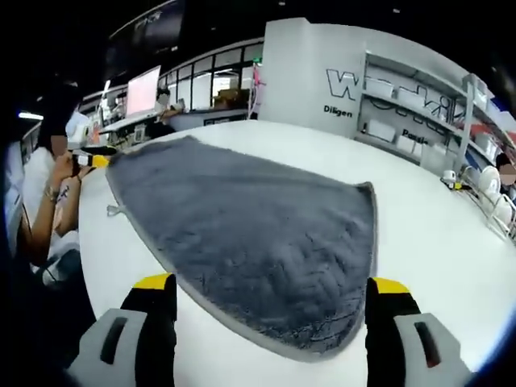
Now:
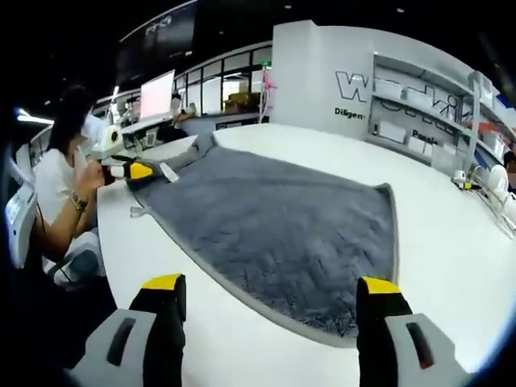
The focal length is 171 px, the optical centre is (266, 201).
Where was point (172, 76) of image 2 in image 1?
[157, 73]
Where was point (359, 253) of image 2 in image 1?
[330, 258]
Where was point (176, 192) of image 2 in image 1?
[150, 190]
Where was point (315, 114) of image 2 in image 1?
[304, 112]
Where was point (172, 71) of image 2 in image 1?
[158, 67]
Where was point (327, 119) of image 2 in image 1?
[316, 117]
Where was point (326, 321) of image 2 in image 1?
[283, 332]
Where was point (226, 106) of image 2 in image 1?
[215, 102]
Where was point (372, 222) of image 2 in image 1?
[349, 223]
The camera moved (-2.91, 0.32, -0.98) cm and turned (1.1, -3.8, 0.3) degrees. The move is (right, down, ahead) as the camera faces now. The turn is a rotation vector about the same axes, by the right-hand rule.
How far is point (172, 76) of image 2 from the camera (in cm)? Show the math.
Same point in image 1: (157, 73)
Lens distortion: too large to triangulate
Estimated depth ≈ 55.7 cm
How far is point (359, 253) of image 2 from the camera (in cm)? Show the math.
Same point in image 1: (330, 258)
Lens distortion: too large to triangulate
Estimated depth ≈ 17.4 cm
